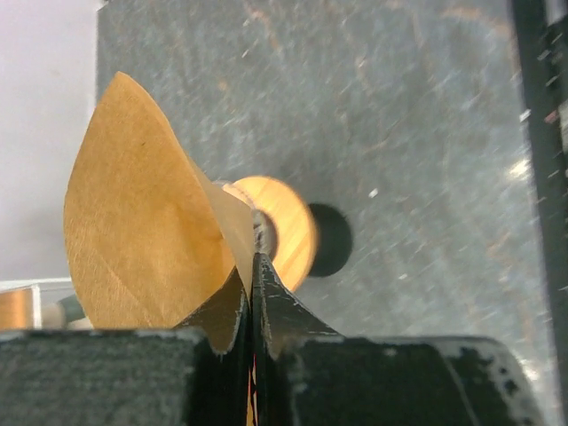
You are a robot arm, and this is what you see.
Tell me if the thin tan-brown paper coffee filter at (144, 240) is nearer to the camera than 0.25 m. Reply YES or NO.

YES.

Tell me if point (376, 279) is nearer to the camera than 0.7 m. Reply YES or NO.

YES.

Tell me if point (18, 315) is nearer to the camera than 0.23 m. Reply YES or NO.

NO.

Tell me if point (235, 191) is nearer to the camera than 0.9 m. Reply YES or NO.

YES.

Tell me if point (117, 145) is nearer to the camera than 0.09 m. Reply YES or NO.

NO.

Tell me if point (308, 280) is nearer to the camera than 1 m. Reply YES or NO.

YES.

